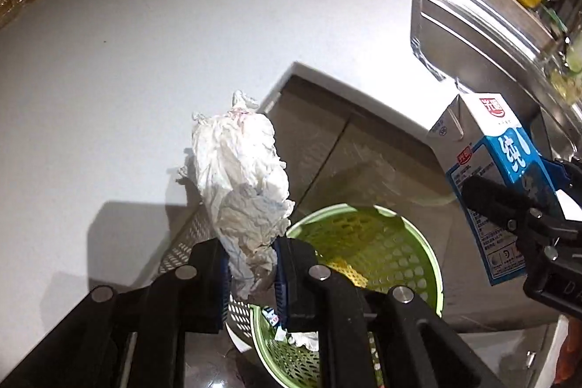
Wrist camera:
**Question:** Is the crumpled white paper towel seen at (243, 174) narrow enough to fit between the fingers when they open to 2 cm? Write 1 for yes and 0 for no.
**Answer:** 0

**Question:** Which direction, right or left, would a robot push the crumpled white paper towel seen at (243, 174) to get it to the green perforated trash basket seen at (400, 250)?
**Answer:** right

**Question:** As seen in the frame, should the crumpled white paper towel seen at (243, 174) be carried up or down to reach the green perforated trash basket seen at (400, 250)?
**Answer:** down

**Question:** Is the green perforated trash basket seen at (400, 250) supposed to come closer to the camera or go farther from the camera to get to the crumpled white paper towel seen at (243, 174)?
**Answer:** closer

